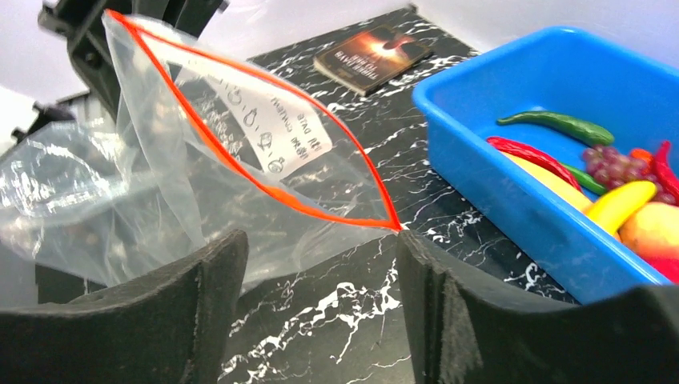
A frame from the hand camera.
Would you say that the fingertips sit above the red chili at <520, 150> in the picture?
No
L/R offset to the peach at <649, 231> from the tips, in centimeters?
Right: 34.2 cm
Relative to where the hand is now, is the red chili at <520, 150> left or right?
Right
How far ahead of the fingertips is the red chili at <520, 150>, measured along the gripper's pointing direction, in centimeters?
Roughly 27.7 cm
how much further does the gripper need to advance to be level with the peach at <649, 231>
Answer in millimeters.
Roughly 117 mm
